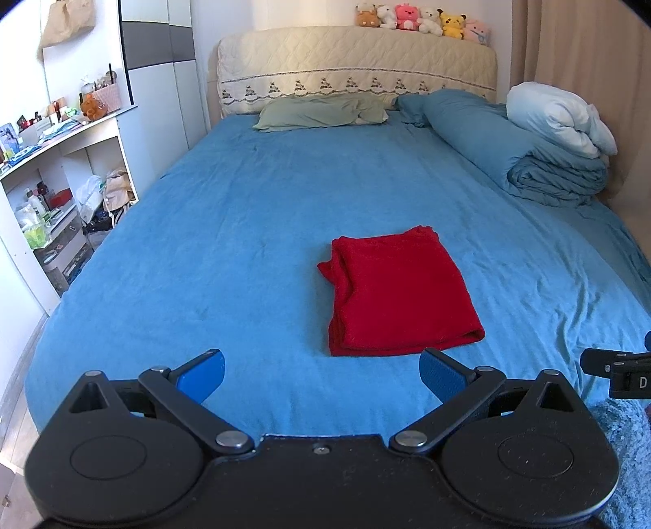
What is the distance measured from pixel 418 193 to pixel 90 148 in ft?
4.59

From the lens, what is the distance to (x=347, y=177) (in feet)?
2.79

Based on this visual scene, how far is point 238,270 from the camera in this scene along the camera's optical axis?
551mm

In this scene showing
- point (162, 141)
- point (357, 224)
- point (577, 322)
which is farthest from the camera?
point (162, 141)

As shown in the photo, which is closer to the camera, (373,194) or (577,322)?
(577,322)

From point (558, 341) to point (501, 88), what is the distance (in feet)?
5.82

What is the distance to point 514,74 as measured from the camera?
3.510 ft

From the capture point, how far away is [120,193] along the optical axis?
40.18 inches

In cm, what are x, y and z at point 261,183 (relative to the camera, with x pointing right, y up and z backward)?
(-17.3, 28.9, -84.0)

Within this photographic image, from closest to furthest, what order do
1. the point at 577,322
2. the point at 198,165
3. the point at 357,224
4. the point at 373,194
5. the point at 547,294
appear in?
the point at 577,322
the point at 547,294
the point at 357,224
the point at 373,194
the point at 198,165

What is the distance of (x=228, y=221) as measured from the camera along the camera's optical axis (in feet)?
2.27

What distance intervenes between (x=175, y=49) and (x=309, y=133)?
39.31 inches

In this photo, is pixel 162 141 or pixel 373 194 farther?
pixel 162 141

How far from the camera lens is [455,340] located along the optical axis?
413 millimetres

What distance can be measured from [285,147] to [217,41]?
1.19 meters

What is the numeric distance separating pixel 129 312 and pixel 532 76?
1.81 metres

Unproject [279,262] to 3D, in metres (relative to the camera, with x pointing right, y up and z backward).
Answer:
(-0.079, 0.040, -0.568)

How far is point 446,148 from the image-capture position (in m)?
1.04

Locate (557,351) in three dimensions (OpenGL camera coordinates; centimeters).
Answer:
(38.5, -11.1, -37.6)

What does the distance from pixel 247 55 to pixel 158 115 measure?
717 mm

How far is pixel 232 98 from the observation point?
158.3 cm

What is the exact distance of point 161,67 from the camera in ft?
3.54

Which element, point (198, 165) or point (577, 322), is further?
point (198, 165)
